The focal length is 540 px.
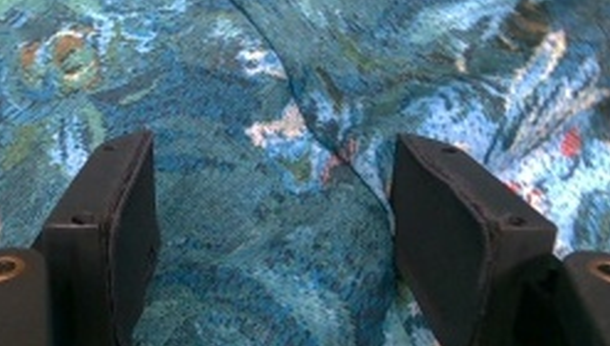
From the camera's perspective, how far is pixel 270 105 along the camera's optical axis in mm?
106

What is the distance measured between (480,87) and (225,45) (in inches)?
2.05

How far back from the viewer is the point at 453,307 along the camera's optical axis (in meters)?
0.08

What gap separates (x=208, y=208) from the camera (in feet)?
0.32

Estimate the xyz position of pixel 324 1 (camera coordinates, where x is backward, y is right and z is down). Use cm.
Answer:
(-12.3, 0.4, -3.9)

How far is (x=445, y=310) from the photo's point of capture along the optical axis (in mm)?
84

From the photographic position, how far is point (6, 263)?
0.206 feet

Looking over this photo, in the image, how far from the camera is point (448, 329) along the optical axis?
84 mm

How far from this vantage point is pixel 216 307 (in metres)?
0.09

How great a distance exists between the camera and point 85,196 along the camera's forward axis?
0.237 ft

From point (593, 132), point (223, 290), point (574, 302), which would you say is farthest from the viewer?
point (593, 132)

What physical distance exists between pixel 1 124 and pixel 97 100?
0.02 meters

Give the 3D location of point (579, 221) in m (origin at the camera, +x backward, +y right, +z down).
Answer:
(-0.104, 0.049, 0.009)

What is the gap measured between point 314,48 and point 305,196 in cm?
3.5

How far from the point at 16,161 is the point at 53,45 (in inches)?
1.11

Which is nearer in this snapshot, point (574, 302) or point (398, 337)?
point (574, 302)

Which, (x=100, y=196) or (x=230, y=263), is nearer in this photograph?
(x=100, y=196)

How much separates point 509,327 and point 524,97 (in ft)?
0.17

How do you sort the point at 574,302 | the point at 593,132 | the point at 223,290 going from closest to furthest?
the point at 574,302 < the point at 223,290 < the point at 593,132

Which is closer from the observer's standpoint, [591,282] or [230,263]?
[591,282]

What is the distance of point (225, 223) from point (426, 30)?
0.202 ft

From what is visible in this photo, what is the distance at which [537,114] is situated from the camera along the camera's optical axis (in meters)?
0.11

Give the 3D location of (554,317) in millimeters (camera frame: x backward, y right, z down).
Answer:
(-72, 30, 18)
